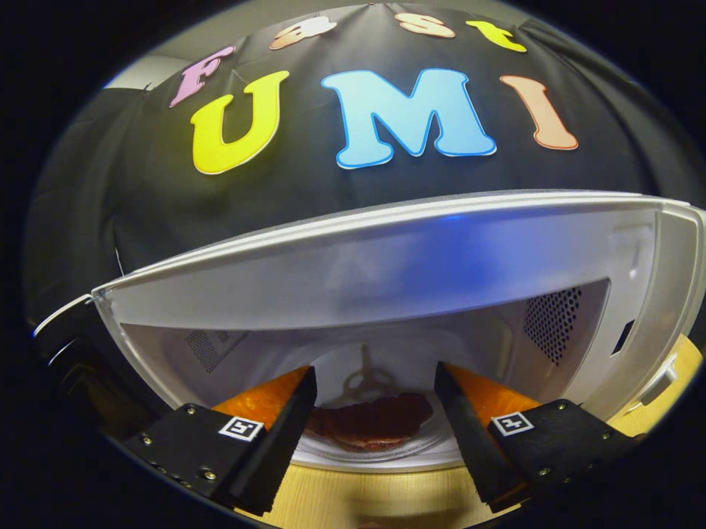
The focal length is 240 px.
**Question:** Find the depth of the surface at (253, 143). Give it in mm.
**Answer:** ~451 millimetres

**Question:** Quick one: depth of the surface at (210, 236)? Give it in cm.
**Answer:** ~50.7 centimetres

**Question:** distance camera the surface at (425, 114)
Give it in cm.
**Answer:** ~39.0 centimetres

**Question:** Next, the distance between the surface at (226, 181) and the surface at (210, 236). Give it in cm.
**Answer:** ~15.5 centimetres

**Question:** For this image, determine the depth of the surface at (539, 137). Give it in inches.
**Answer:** ~13.7 inches

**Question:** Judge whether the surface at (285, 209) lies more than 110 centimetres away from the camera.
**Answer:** no

